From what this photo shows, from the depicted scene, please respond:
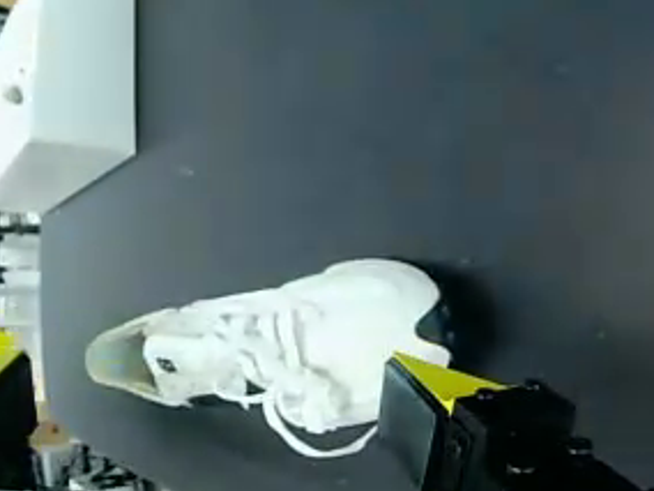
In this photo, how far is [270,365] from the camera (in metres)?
0.285

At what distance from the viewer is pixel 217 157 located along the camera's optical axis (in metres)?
0.453

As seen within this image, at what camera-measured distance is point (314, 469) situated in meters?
0.358

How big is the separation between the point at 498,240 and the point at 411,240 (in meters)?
0.061

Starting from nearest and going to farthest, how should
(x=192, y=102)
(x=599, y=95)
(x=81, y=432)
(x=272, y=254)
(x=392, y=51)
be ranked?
(x=599, y=95), (x=392, y=51), (x=272, y=254), (x=192, y=102), (x=81, y=432)

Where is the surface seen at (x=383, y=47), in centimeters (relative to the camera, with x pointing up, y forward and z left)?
(14.0, 33.2, -4.5)

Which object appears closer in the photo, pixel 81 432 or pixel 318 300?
pixel 318 300

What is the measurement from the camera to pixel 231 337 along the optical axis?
28.2cm

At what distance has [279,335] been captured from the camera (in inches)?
11.18

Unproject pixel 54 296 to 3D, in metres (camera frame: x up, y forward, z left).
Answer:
(-0.096, 0.731, 0.454)

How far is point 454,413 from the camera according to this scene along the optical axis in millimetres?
84

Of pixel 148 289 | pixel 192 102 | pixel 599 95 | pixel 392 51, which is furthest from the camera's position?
pixel 148 289

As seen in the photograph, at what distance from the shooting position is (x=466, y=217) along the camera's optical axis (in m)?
0.294

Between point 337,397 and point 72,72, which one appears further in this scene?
point 72,72

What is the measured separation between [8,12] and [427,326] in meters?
5.419

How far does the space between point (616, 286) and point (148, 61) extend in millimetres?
560

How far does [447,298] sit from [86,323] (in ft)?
1.791

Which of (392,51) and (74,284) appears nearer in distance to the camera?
(392,51)

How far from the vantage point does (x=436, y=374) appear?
103 mm

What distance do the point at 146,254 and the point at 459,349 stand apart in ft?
1.238

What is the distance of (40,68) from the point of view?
1.523 ft

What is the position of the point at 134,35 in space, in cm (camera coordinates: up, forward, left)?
(28.5, 58.1, 25.3)

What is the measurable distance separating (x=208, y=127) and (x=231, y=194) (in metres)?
0.081
